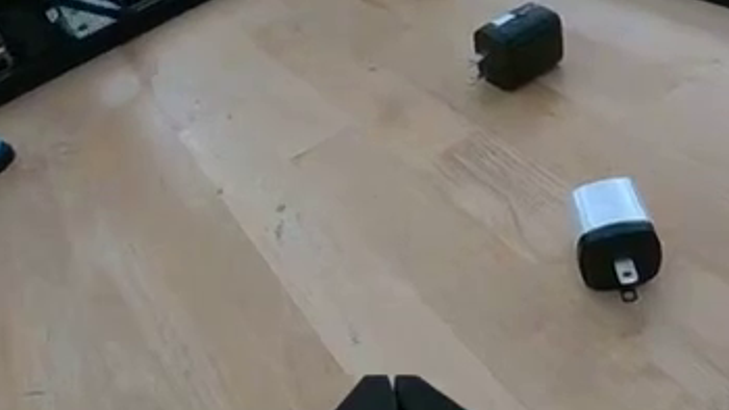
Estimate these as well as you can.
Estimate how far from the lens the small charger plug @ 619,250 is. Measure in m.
0.255 m
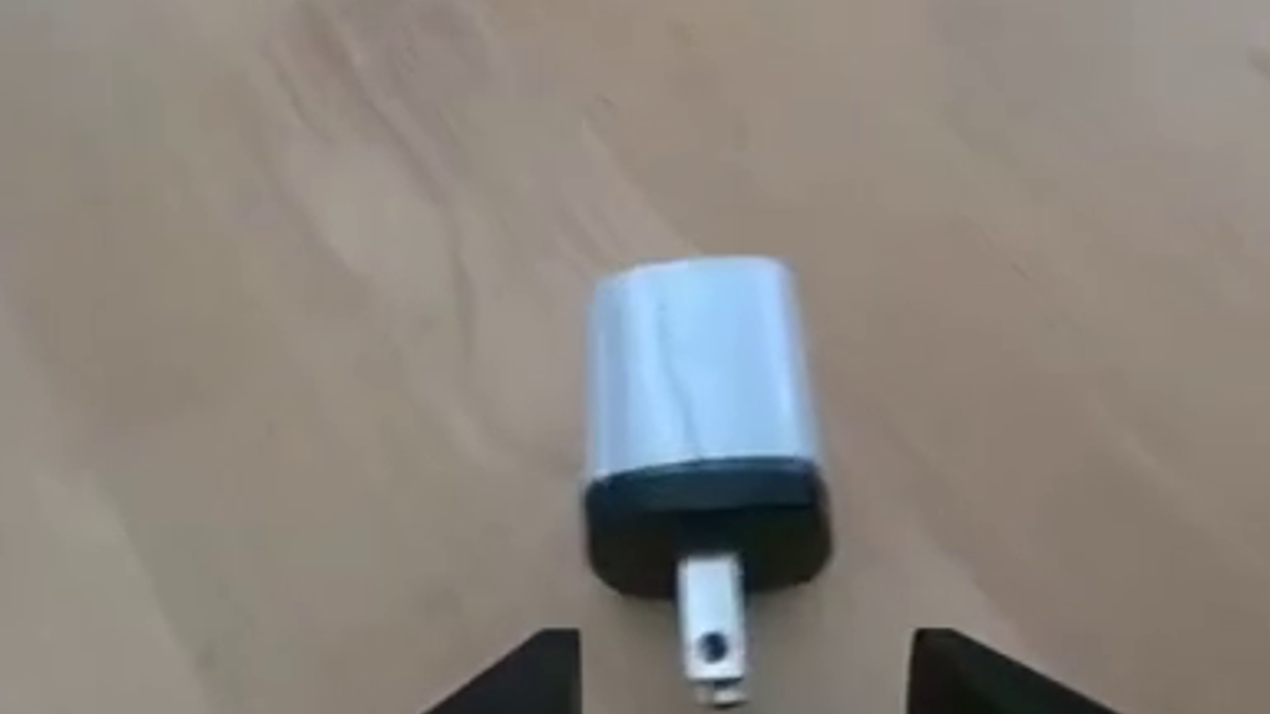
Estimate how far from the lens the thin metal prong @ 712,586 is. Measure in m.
0.124 m
